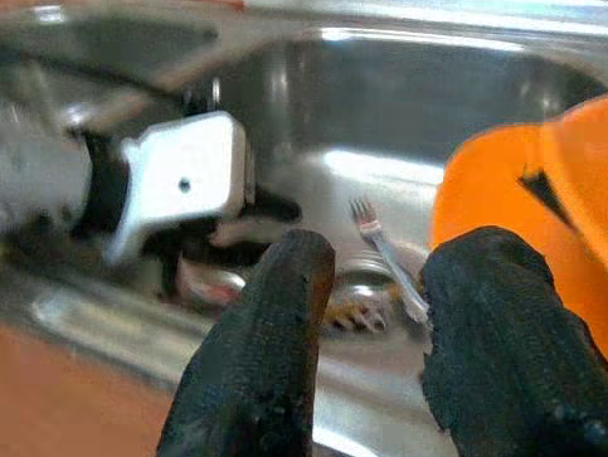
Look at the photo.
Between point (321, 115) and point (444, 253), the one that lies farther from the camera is point (321, 115).
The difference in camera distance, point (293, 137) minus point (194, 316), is 332 millimetres.
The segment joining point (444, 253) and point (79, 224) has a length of 221 millimetres.
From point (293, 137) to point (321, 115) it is 39 millimetres.
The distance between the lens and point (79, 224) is 264 millimetres.
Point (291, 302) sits 77 millimetres from the camera.
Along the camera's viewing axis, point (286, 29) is 531 millimetres out.
